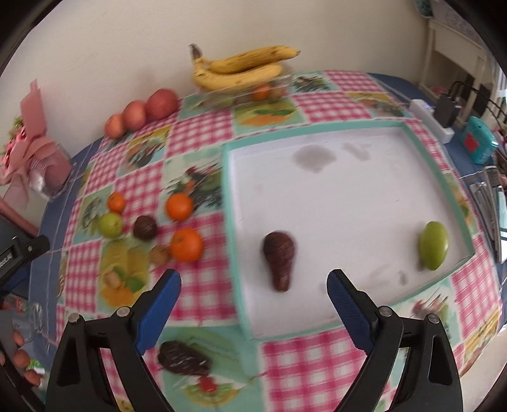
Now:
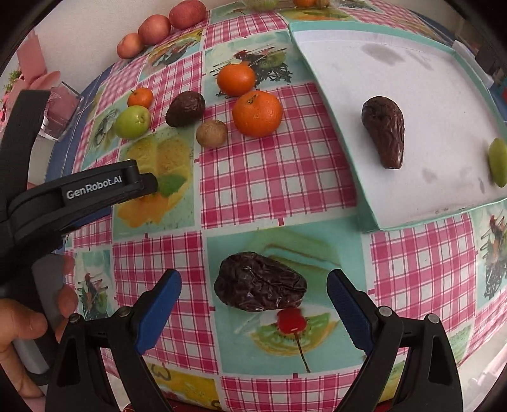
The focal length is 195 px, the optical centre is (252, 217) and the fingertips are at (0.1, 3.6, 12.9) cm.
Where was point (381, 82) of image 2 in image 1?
[300, 198]
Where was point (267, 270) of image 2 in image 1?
[185, 353]
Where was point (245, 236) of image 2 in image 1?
[177, 329]
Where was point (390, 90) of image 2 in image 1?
[306, 206]
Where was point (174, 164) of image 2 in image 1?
[137, 269]
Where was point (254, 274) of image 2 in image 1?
[177, 354]
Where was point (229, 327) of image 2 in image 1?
[170, 382]
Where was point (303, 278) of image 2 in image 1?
[209, 360]
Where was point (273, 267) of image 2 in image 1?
[189, 352]
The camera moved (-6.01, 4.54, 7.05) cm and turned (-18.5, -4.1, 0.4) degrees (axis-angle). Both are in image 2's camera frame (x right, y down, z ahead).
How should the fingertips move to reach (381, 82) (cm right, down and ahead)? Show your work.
In image 1: (300, 198)
Lens distortion: too large to triangulate
Depth ≈ 12.6 cm
Right of the camera ≈ 12.9 cm
Down from the camera ≈ -13.5 cm
From the fingertips = (right, down, depth) - fingertips = (12.9, -13.5, 12.6) - (0.1, 3.6, 12.9) = (12.8, -17.1, -0.3) cm
Between the fingers? no
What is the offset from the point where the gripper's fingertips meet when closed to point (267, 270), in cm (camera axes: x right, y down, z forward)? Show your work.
In image 1: (185, 353)
Lens distortion: too large to triangulate
Depth ≈ 11.1 cm
Right of the camera = (x - centre x) * depth / focal length = (267 - 252) * 11.1 / 195 = 0.9 cm
Down from the camera = (y - centre y) * depth / focal length = (270 - 217) * 11.1 / 195 = 3.0 cm
From the fingertips = (right, down, depth) - fingertips = (0.9, 3.0, 11.1) - (0.1, 3.6, 12.9) = (0.8, -0.6, -1.8) cm
Between the fingers? maybe
